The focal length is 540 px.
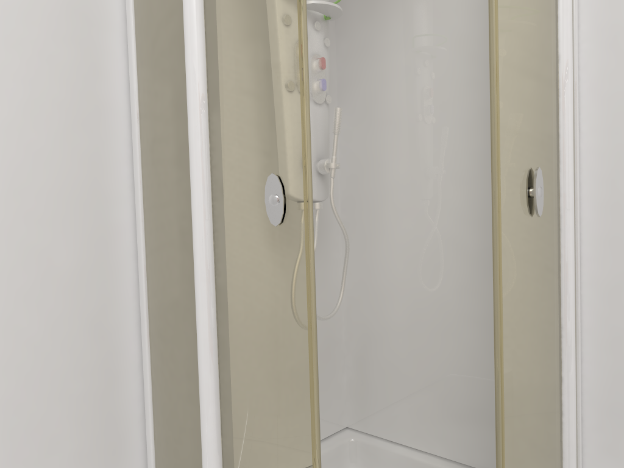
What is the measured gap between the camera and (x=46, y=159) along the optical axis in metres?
1.29

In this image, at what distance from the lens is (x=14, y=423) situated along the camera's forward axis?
1.24m

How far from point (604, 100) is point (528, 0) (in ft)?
1.46

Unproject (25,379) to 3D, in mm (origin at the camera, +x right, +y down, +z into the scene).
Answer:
(-668, 341, 1262)

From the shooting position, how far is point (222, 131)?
1.17 metres

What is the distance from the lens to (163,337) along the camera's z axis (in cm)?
135

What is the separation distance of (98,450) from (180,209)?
2.22ft

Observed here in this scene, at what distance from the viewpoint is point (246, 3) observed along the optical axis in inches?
44.3

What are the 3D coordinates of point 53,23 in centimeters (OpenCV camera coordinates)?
(-62, -51, 130)

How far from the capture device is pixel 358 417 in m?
2.07

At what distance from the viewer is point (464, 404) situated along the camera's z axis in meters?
1.77

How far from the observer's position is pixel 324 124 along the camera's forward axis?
1.71m

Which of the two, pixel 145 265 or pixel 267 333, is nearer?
pixel 267 333

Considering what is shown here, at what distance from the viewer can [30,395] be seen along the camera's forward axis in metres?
1.27

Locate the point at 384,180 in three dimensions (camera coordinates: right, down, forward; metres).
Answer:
(0.26, -0.19, 1.93)

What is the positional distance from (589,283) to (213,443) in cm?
109

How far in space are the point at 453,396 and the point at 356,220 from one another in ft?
2.30

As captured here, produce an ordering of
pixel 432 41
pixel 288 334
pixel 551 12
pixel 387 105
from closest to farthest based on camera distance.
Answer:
1. pixel 288 334
2. pixel 551 12
3. pixel 432 41
4. pixel 387 105

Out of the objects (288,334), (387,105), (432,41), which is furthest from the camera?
(387,105)

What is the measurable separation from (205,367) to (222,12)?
77 centimetres

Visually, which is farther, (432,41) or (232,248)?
(432,41)

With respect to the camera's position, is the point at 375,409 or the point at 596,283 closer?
the point at 596,283

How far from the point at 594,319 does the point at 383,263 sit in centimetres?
71
